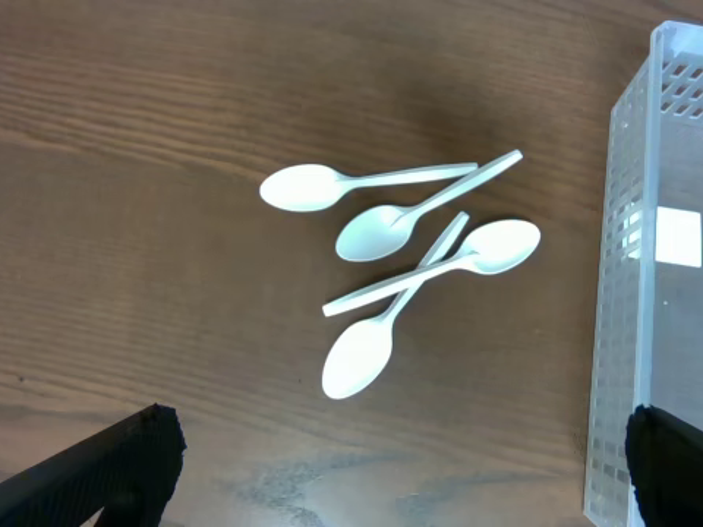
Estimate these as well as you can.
Query: What's the remaining forward stroke to the spoon seen at (377,232) in centimeters? No need to be exact.
Result: 26 centimeters
Query: If the jaws kept going straight ahead, would they pass within 3 centimeters of the spoon seen at (377,232)?
Result: no
